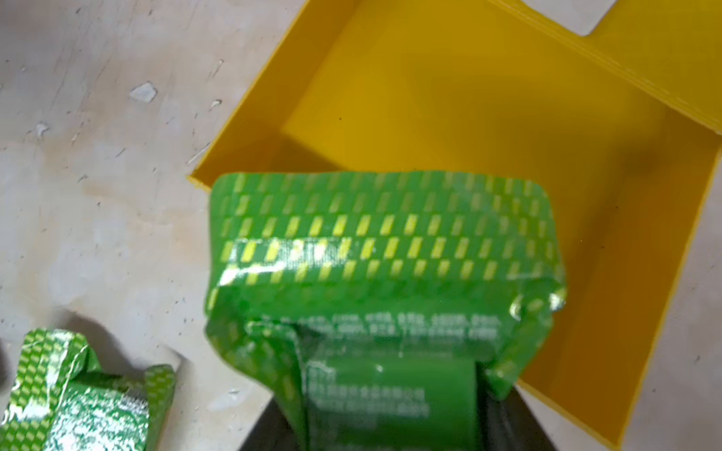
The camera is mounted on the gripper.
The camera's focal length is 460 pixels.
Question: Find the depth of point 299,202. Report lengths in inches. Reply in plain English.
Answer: In camera coordinates, point 299,202 has a depth of 3.5 inches.

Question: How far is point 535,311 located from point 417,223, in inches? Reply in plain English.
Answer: The vector from point 535,311 to point 417,223 has a length of 1.1 inches.

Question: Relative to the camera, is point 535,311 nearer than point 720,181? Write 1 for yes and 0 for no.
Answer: 1

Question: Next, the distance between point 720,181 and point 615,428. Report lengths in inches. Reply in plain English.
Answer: From point 720,181 to point 615,428 it is 6.2 inches.

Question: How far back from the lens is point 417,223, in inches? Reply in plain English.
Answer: From the lens, point 417,223 is about 3.4 inches away.

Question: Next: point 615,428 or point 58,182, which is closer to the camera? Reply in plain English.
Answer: Of point 615,428 and point 58,182, the lower depth value goes to point 615,428.

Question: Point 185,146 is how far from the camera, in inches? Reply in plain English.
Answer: Point 185,146 appears at a camera distance of 10.0 inches.

